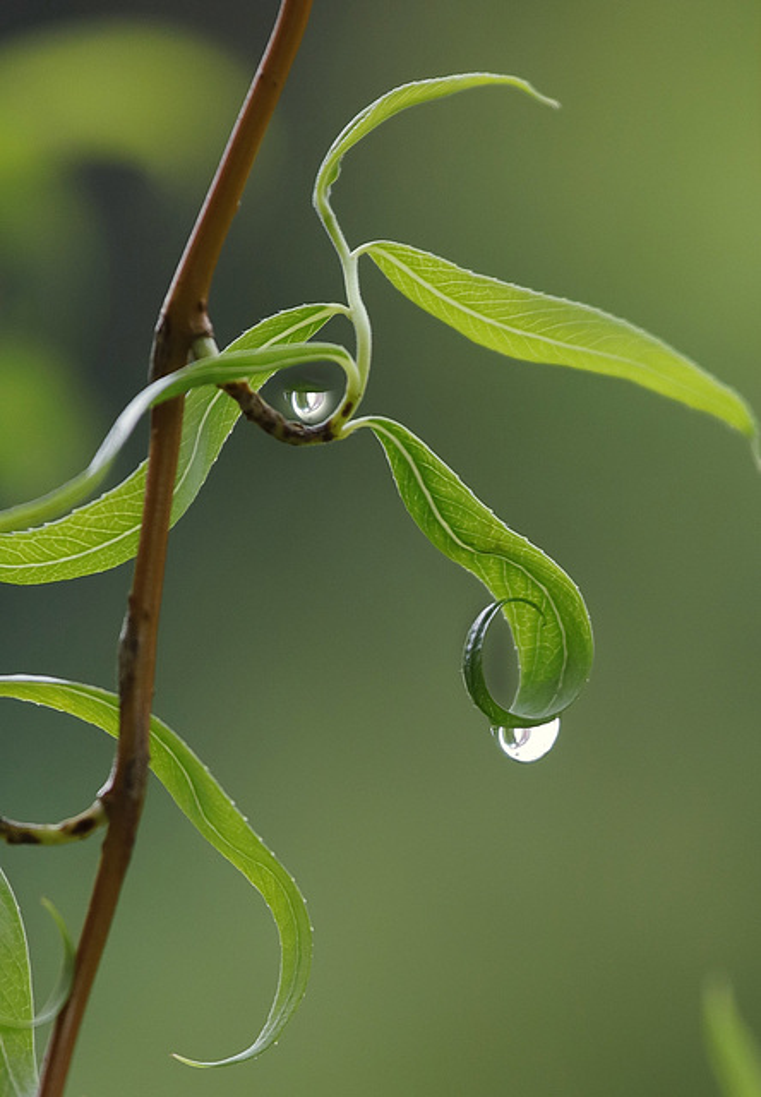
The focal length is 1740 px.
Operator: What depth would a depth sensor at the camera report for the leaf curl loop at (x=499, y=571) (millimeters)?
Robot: 144
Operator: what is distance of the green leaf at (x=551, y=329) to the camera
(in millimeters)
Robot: 126
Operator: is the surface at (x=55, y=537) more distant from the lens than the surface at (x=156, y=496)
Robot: yep
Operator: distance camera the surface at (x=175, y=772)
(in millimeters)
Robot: 138
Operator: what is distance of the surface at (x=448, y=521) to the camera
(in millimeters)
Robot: 141
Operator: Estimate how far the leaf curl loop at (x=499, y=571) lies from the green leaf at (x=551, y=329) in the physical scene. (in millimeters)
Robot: 25
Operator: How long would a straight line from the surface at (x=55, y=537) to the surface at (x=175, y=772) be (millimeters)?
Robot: 21
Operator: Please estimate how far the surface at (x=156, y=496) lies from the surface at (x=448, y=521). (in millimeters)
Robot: 31
